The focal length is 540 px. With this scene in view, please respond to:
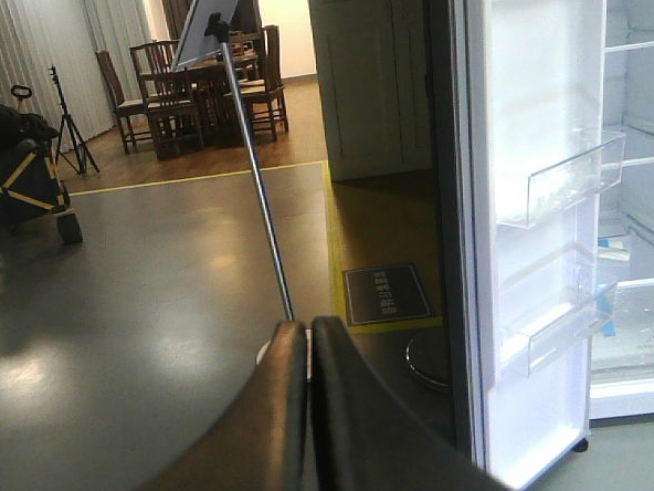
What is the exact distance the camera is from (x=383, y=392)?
87 millimetres

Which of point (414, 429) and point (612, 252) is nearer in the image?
point (414, 429)

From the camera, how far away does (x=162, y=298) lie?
7.697 feet

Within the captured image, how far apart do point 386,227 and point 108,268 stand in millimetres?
1414

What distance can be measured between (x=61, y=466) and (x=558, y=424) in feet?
4.14

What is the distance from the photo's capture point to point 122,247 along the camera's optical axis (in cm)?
299.2

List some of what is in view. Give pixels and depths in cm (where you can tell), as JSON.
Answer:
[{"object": "cart", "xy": [9, 179], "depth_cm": 291.0}, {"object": "table", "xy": [204, 92]}, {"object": "door", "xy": [529, 196], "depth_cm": 80.7}]

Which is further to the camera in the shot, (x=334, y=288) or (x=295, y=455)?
(x=334, y=288)

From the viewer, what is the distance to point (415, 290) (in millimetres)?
2120

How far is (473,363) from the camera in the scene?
0.96 m

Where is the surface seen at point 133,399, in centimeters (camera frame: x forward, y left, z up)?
(172.4, 60.7, -48.2)

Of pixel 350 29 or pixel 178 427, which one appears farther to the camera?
pixel 350 29

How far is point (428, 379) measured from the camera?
1.59 metres

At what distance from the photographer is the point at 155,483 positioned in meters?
0.06

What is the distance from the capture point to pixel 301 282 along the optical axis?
2.31m

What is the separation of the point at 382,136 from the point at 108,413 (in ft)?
8.19

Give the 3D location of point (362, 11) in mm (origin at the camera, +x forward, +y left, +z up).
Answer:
(3275, -218, 1422)

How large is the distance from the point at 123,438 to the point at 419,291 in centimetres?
113.6
